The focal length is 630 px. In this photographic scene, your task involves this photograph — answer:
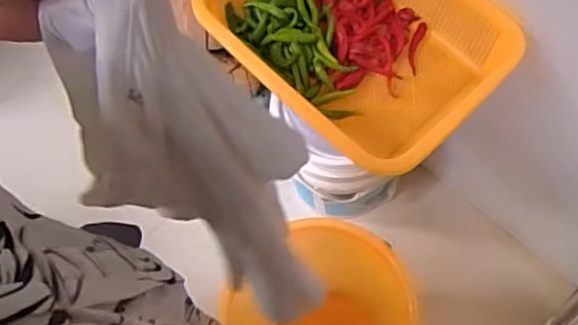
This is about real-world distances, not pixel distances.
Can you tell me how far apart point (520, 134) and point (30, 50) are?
1078mm

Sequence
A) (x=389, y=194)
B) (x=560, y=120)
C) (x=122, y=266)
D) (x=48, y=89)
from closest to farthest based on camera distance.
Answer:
1. (x=122, y=266)
2. (x=560, y=120)
3. (x=389, y=194)
4. (x=48, y=89)

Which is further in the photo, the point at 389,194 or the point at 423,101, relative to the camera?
the point at 389,194

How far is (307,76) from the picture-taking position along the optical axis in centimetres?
92.0

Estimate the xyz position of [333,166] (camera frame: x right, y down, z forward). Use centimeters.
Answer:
(8.2, 0.8, 113.5)

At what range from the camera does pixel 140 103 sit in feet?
1.320

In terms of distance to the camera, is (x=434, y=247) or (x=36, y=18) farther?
(x=434, y=247)

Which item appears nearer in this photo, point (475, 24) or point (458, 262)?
point (475, 24)

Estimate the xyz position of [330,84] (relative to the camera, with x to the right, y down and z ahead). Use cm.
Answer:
(6.2, -11.6, 92.4)

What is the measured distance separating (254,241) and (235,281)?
0.189 m

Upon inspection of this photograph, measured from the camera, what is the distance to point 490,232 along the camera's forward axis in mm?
1352

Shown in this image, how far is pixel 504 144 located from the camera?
3.760 feet

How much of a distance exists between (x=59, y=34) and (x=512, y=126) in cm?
90.2

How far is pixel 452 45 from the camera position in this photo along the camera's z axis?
36.60 inches

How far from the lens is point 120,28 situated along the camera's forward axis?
338 mm

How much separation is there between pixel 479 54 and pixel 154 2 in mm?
675

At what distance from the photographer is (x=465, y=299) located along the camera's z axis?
4.361 ft

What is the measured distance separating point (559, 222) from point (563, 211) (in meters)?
0.040

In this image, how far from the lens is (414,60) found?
3.086 feet

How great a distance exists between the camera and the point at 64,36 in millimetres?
360

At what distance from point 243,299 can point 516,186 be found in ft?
2.009

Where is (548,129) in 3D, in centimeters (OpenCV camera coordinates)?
(43.4, -5.4, 101.1)

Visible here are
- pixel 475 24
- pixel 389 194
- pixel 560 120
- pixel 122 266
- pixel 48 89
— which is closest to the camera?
pixel 122 266
